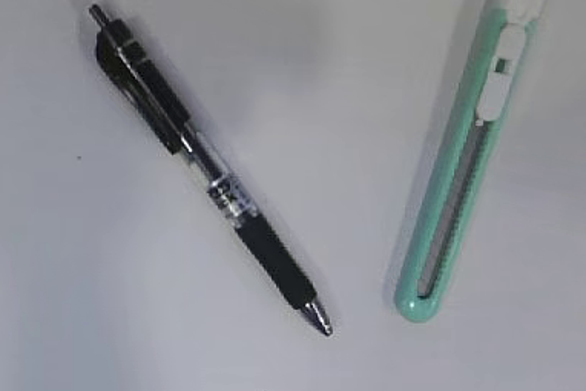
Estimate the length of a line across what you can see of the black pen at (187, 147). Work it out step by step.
Real size ≈ 14.3 cm
Edge pixels: (90, 14), (321, 332)
Size in the image = sqrt((321 - 90)^2 + (332 - 14)^2) = 393 px
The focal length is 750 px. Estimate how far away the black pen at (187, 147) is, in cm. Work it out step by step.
Distance = focal length * real size / size in the image = 750 * 14.3 / 393 = 27.3 cm
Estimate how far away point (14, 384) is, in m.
0.293
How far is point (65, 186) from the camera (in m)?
0.281
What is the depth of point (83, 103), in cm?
27.6
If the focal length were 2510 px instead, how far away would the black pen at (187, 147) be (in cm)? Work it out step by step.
Distance = focal length * real size / size in the image = 2510 * 14.3 / 393 = 91.3 cm
